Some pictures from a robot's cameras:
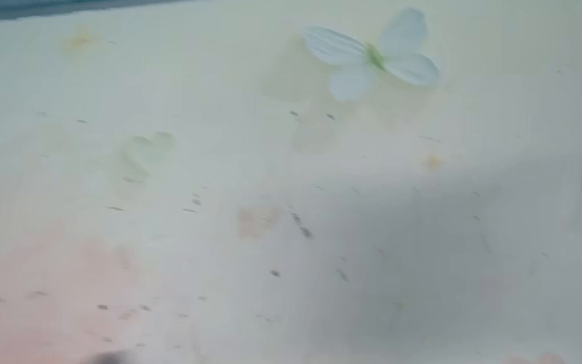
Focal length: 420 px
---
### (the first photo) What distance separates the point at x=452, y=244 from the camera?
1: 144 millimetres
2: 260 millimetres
2

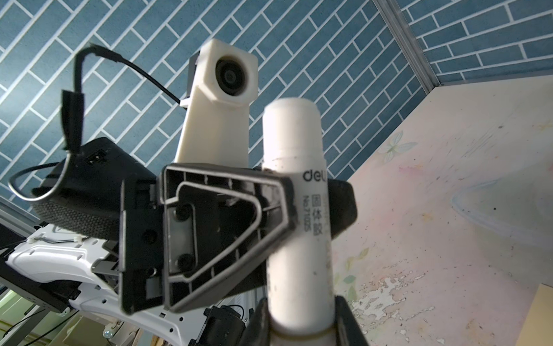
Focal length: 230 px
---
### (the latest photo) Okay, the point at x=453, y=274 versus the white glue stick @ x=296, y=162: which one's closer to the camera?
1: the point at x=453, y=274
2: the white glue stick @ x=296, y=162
2

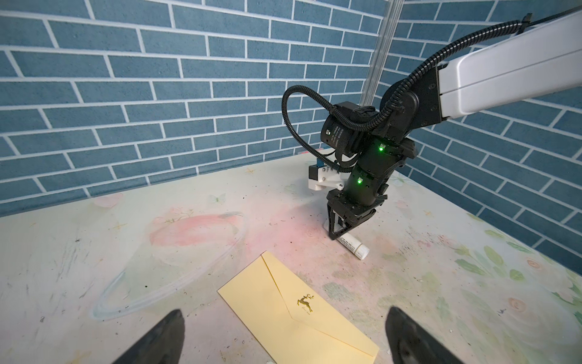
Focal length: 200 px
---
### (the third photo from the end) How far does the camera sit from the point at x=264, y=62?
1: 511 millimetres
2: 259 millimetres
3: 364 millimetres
3

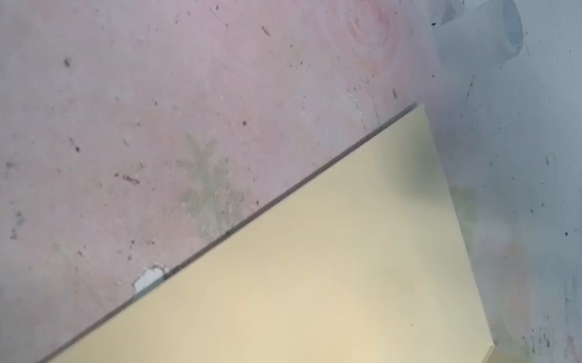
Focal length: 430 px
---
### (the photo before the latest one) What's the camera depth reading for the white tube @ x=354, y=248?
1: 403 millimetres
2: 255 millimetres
1

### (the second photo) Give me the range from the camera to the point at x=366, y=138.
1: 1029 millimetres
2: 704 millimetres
2

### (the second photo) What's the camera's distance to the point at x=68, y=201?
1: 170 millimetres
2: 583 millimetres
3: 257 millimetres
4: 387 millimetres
1

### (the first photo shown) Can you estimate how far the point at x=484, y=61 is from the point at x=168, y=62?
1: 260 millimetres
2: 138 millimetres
1

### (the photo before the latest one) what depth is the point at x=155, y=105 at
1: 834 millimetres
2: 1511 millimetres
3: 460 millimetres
3

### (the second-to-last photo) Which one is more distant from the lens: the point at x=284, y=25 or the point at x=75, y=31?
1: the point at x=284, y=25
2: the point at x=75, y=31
1

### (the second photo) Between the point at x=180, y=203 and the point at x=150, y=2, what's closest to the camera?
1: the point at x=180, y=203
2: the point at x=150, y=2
1

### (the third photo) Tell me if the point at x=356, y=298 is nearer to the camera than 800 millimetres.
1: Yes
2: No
1

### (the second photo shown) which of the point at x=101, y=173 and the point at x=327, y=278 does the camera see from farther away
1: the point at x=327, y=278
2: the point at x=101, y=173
2

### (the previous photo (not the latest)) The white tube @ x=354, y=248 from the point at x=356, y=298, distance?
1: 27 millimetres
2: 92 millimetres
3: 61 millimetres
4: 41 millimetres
2

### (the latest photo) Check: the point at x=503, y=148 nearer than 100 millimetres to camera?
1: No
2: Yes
1

